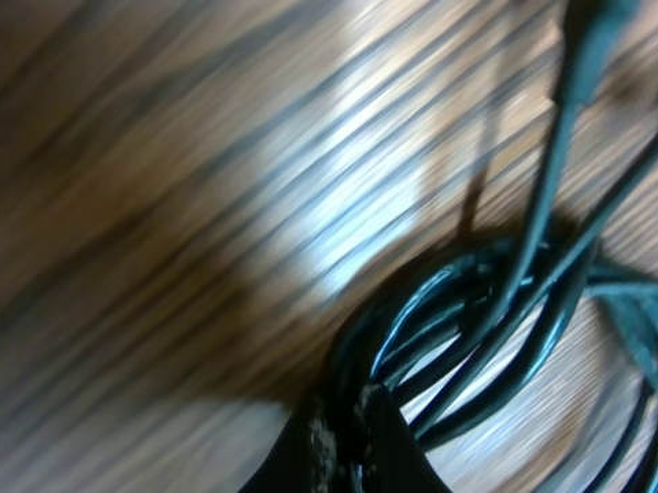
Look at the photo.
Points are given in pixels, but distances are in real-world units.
What's the as-the-crow-flies distance from the spot at pixel (95,204) to the spot at pixel (224,299)? 28 millimeters
does the spot at pixel (15,427) sit further than 42 millimeters away from the lens
(Y/N) Y
In this picture, how far from the camera is the spot at pixel (2,263)? 73 millimeters
How far is the spot at pixel (95,204) from where the picture was taken? 73 millimeters
the depth at the spot at pixel (224,299)? 87 millimeters
Less than 200 millimeters between the lens and the spot at pixel (370,63)? (Y/N) Y
